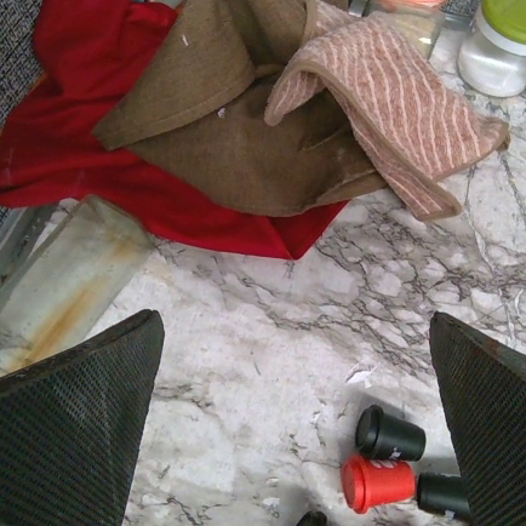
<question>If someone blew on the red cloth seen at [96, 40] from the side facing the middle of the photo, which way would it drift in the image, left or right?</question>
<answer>Left</answer>
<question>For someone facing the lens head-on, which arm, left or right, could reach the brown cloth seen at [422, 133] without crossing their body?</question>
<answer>Left</answer>
